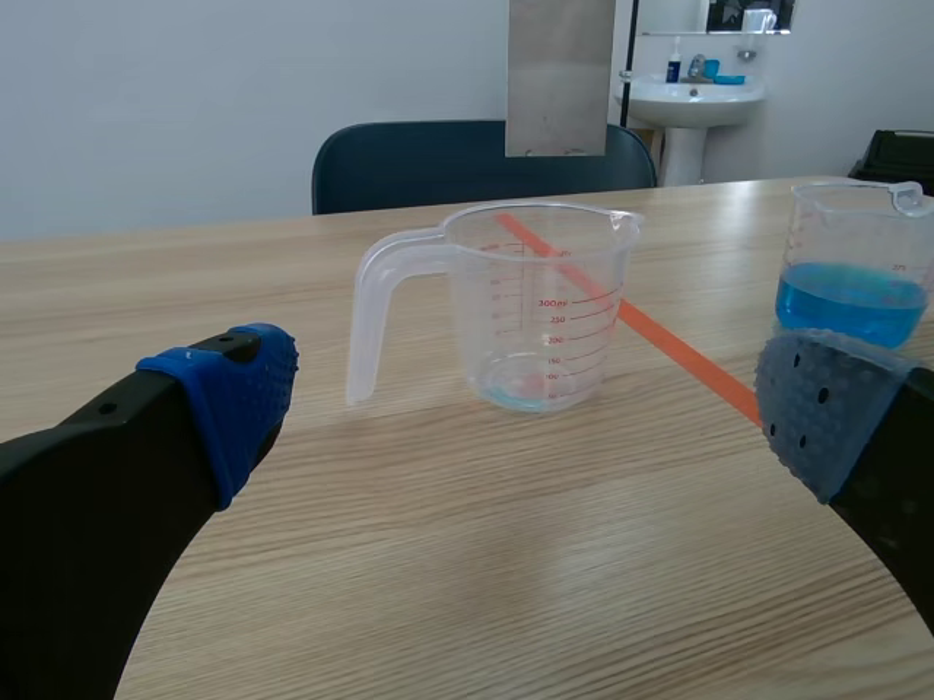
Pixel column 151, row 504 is 0.11 meters above the table.
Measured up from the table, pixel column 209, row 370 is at 0.12 meters.
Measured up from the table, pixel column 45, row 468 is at 0.13 meters.
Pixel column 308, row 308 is 0.00 meters above the table.
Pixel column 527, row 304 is 0.07 meters above the table.
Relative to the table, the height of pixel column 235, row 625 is 0.00 meters.
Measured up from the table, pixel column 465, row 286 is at 0.07 meters.
